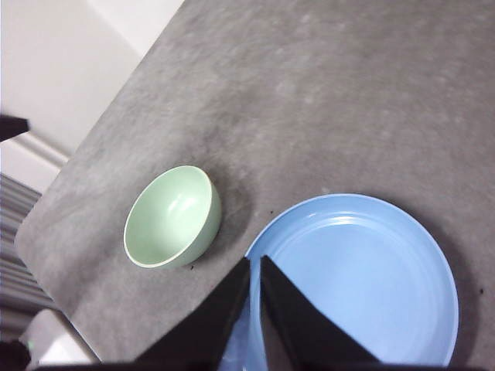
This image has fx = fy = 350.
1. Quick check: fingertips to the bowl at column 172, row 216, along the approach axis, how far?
~33.4 centimetres.
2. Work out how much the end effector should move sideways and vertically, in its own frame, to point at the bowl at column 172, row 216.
11.4 centimetres left, then 14.5 centimetres down.
